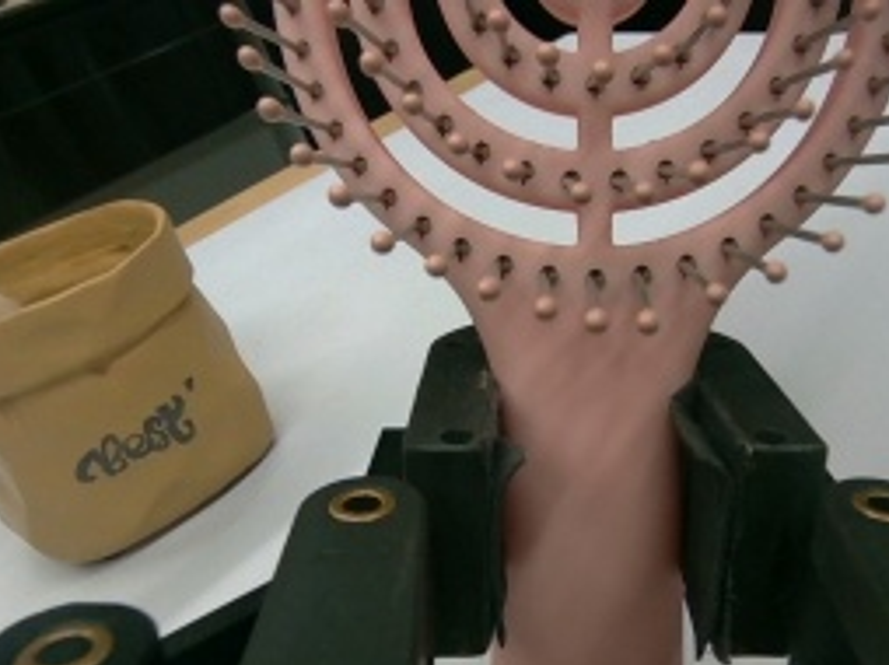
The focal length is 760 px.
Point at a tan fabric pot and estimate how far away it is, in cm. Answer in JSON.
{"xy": [103, 404], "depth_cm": 20.1}
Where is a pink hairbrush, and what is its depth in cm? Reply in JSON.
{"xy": [589, 306], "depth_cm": 8.9}
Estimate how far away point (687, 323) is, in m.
0.091
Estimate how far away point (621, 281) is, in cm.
8.9
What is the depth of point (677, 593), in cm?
9.4
